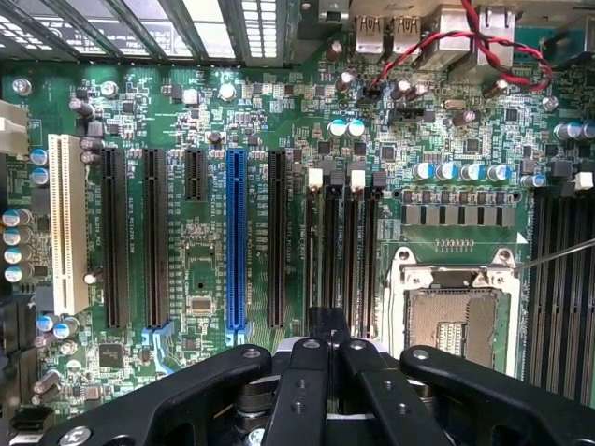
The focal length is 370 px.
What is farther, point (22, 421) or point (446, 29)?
point (22, 421)

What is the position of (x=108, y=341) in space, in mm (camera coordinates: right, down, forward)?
(-99, 62, 191)

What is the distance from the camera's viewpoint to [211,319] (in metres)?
0.19

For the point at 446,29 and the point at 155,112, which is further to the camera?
the point at 155,112

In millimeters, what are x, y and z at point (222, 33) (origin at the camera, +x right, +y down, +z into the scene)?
(-31, -79, 153)

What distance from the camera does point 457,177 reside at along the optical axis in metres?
0.20

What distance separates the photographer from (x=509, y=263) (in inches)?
7.88

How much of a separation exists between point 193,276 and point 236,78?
104 mm

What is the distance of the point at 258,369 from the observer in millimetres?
104

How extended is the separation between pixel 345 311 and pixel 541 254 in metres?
0.11

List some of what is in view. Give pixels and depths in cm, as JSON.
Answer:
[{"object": "green motherboard", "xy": [195, 269], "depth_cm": 19.1}, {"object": "open silver processor socket", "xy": [457, 311], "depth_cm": 19.9}]

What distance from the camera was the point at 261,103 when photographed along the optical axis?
18.8 centimetres

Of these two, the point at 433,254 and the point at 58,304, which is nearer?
the point at 58,304

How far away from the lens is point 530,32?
0.601 ft

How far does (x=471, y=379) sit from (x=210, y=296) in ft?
0.44

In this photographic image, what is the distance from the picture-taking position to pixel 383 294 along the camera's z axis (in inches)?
7.74

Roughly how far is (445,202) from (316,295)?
0.09m

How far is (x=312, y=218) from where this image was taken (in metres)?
0.19
